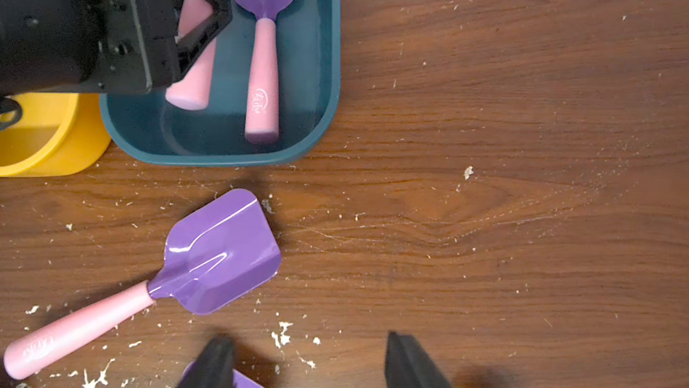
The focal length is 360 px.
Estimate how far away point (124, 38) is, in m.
0.149
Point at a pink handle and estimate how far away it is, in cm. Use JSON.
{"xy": [46, 345], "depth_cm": 25.7}
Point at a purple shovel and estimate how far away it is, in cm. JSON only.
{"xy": [223, 256], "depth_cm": 26.8}
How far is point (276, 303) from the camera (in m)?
0.276
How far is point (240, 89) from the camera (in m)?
0.314
